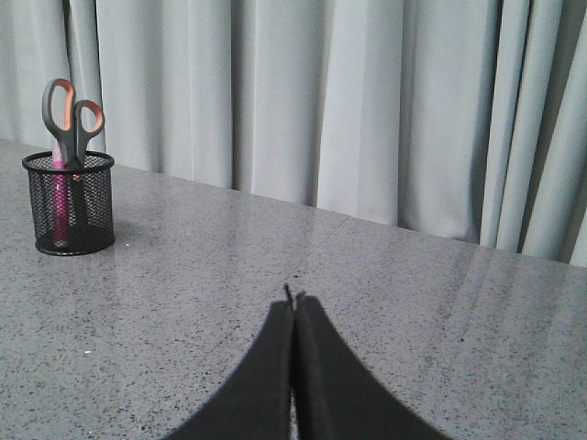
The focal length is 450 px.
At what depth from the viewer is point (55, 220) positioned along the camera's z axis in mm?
481

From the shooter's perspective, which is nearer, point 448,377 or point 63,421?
point 63,421

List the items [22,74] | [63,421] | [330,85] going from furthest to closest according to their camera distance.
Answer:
[22,74], [330,85], [63,421]

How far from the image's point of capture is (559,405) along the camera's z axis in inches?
13.02

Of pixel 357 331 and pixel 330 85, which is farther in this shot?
pixel 330 85

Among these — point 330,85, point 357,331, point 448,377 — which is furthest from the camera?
point 330,85

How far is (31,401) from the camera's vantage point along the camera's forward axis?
29.1cm

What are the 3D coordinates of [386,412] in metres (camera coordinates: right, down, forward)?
(0.013, 0.030, 0.067)

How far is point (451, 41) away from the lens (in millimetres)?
611

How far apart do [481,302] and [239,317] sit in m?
0.25

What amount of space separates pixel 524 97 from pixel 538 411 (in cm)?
40.5

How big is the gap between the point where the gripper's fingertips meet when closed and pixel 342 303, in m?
0.33

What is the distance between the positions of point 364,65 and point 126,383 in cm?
48.8

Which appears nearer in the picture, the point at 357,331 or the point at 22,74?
the point at 357,331

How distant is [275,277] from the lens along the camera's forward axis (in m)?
0.48

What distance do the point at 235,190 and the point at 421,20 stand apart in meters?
0.40

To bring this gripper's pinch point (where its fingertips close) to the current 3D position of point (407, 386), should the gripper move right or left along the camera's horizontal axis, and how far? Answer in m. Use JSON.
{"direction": "right", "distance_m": 0.082}

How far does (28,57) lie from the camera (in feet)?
2.86

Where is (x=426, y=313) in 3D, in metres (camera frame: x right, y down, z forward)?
(0.126, 0.100, 0.439)

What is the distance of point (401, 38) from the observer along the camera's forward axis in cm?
61.5

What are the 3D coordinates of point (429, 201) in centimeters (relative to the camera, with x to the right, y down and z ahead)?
(20.1, -1.4, 68.2)

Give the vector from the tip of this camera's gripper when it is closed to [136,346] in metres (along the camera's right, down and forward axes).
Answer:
(-0.126, 0.074, 0.235)

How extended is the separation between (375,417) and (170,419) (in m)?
0.26

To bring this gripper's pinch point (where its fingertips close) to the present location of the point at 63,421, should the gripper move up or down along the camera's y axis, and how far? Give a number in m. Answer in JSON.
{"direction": "down", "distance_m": 0.098}

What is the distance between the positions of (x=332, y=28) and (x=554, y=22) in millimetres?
282

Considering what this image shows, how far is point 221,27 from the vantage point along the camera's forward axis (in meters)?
0.70

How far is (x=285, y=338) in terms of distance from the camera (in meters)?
0.09
